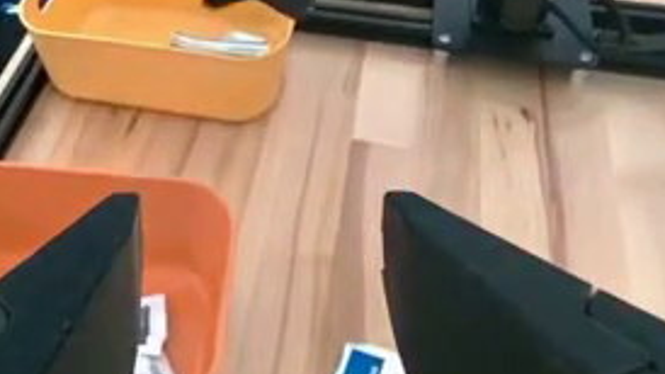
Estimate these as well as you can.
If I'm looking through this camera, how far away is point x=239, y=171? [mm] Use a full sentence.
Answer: The depth at point x=239, y=171 is 563 mm.
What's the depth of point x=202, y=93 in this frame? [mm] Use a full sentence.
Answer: The camera sees point x=202, y=93 at a depth of 561 mm.
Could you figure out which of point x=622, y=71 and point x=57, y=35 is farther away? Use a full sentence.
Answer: Of point x=622, y=71 and point x=57, y=35, the more distant from the viewpoint is point x=622, y=71.
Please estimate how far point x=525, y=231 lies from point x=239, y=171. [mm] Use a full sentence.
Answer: distance from point x=525, y=231 to point x=239, y=171 is roughly 196 mm
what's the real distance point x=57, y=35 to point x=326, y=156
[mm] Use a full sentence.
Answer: The 3D distance between point x=57, y=35 and point x=326, y=156 comes to 213 mm.
